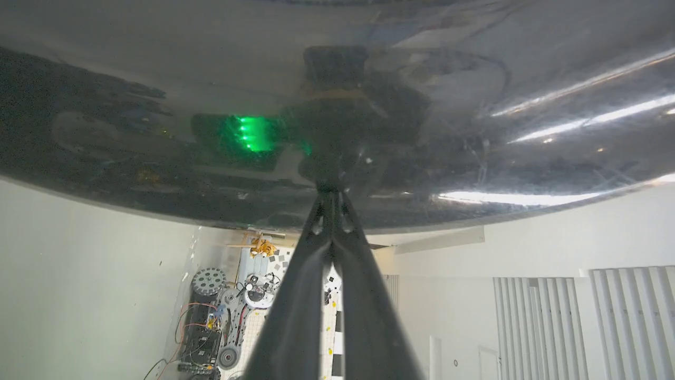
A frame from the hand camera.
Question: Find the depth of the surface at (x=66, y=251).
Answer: 58.0 cm.

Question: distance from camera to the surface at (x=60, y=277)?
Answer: 57.2 cm.

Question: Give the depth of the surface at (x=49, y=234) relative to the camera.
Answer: 52.3 cm.

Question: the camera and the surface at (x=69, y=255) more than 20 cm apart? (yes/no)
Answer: Yes.

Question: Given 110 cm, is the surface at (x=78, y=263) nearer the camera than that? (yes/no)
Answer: Yes.

